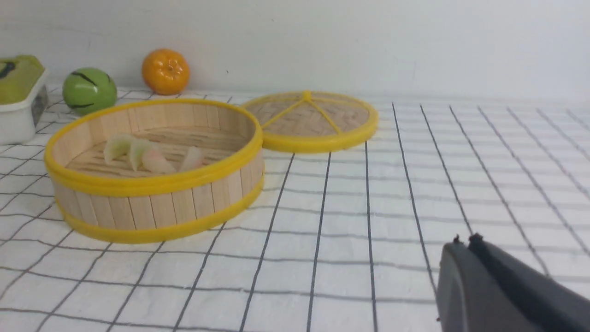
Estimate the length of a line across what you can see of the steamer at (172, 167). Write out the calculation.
True span: about 20.3 cm
Edge pixels: (53, 186), (262, 154)
Span in the image = sqrt((262 - 53)^2 + (186 - 154)^2) = 211 px
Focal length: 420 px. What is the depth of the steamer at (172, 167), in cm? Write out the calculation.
Depth = focal length * true span / span in the image = 420 * 20.3 / 211 = 40.4 cm
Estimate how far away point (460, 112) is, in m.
0.696
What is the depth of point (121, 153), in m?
0.491
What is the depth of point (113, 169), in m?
0.467
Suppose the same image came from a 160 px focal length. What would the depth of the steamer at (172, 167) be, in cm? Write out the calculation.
Depth = focal length * true span / span in the image = 160 * 20.3 / 211 = 15.4 cm
